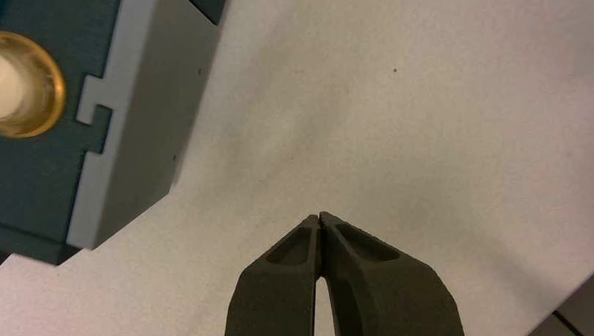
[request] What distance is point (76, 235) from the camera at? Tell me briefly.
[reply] Close to 112 mm.
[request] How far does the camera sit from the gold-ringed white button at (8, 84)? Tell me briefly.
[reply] I'd say 95 mm.
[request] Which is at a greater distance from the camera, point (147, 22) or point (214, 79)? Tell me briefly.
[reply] Point (214, 79), it's more distant.
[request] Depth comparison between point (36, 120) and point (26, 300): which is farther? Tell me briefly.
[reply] I'd go with point (26, 300).
